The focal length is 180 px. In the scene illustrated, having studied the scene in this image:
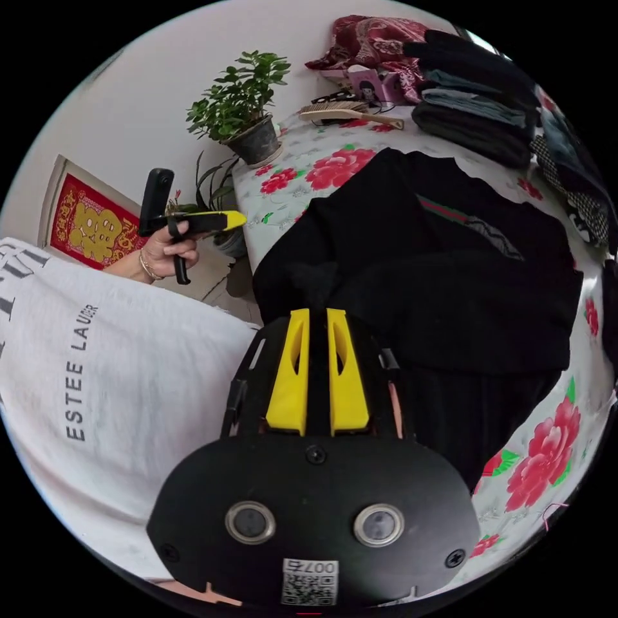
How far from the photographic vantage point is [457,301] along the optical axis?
0.181m

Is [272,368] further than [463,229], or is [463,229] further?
[463,229]

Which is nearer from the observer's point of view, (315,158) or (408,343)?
(408,343)

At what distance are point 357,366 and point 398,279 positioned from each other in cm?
18.3

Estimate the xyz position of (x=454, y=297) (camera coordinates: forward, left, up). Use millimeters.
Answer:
(183, -182, 23)

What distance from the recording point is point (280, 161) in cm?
48.8

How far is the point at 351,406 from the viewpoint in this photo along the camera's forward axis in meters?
0.063

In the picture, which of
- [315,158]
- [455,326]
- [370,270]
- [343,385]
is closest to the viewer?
[343,385]

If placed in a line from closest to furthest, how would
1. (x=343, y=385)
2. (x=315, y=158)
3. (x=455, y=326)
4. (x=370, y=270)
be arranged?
(x=343, y=385), (x=455, y=326), (x=370, y=270), (x=315, y=158)

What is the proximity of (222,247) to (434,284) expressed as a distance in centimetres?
107.2

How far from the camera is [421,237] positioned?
0.221 metres

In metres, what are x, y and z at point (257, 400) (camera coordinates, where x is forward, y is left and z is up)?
(0.065, 0.021, -0.034)

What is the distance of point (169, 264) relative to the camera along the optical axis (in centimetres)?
23.9

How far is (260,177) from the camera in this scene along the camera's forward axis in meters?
0.496

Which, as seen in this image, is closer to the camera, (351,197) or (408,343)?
(408,343)

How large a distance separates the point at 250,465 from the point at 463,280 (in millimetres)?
275

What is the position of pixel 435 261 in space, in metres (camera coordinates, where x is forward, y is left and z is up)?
(0.205, -0.171, 0.074)

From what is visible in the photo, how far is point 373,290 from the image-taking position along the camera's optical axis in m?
0.225

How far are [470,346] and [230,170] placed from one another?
1163 mm

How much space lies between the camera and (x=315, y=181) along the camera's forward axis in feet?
1.214

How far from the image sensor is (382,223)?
253 mm

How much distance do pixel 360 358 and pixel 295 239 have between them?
0.285 metres

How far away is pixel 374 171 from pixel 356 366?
0.382 metres
